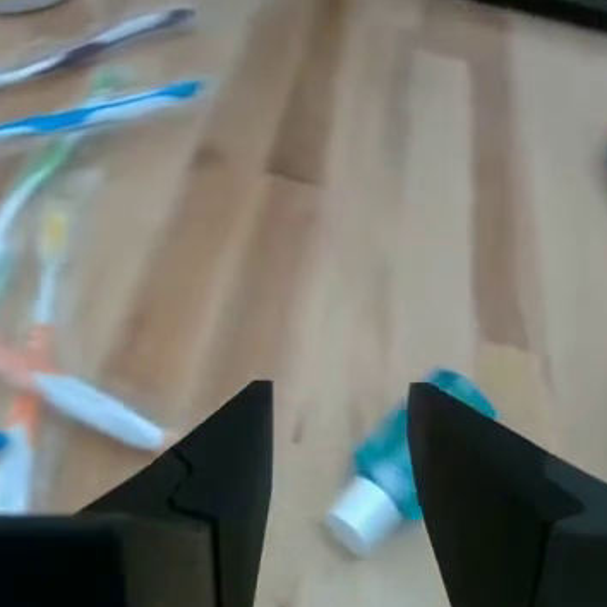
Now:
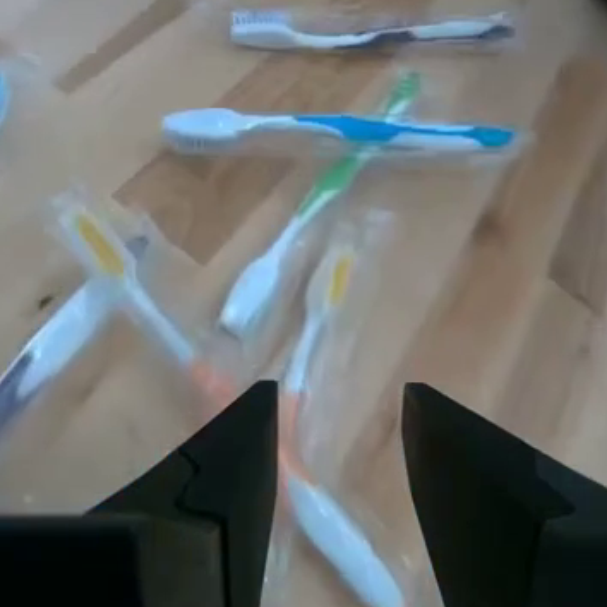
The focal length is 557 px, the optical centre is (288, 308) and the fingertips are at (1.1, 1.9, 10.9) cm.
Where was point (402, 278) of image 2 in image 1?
[125, 215]
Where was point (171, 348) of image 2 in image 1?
out of view
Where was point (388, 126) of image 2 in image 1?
[80, 111]
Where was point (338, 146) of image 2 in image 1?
[46, 140]
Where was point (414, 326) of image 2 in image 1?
[144, 246]
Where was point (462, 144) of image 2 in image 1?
[157, 103]
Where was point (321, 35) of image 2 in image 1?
[14, 70]
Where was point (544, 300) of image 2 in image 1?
[266, 191]
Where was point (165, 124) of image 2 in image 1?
out of view
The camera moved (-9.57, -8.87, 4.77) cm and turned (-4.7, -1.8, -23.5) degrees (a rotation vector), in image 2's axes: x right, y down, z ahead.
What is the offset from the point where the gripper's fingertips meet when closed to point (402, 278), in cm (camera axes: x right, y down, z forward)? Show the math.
Match in image 1: (125, 215)
Lens distortion: small
With the camera's turn undone = (125, 215) rotated by (4.7, 1.8, 23.5) degrees = (200, 114)
Disparity in x = 200 - 402 = -202 px
Pixels from centre = 200 - 288 = -88 px
Depth = (focal length * move right - pixels from centre * move ahead) / disparity = (557 * (-9.57) - (-88) * 4.77) / (-202) = (-5330.49 - (-419.76)) / (-202) = -4910.73 / (-202) = 24.3 cm
Right of the camera = (x - centre x) * depth / focal length = (402 - 288) * 24.3 / 557 = 5.0 cm
Down from the camera = (y - centre y) * depth / focal length = (278 - 308) * 24.3 / 557 = -1.3 cm
Offset = (right, down, depth) - fingertips = (5.0, -1.3, 24.3) - (1.1, 1.9, 10.9) = (3.9, -3.2, 13.4) cm
If I closed now, would that point be between the fingertips? no
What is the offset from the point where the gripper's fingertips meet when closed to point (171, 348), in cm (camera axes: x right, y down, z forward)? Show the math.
Match in image 1: out of view, so can't triangulate
Depth ~ 20.2 cm
Right of the camera = (x - centre x) * depth / focal length = (171 - 288) * 20.2 / 557 = -4.2 cm
Down from the camera = (y - centre y) * depth / focal length = (348 - 308) * 20.2 / 557 = 1.5 cm
Offset = (right, down, depth) - fingertips = (-4.2, 1.5, 20.2) - (1.1, 1.9, 10.9) = (-5.3, -0.4, 9.3) cm
If I closed now, would that point be between the fingertips? no
